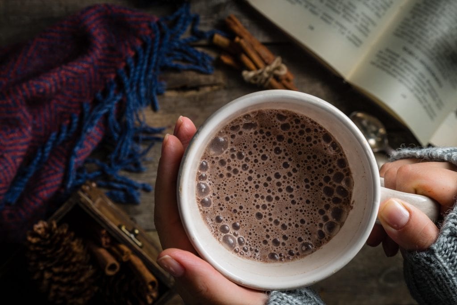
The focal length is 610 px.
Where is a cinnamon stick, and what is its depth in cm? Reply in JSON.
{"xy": [252, 41], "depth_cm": 44.8}
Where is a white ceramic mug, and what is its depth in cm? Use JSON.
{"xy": [330, 249], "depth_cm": 33.1}
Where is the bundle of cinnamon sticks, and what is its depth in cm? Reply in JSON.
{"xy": [252, 56], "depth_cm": 44.3}
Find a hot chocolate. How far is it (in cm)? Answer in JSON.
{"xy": [273, 185], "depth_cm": 34.0}
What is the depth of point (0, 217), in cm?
43.7
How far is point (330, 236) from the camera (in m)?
0.34
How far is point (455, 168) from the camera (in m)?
0.35
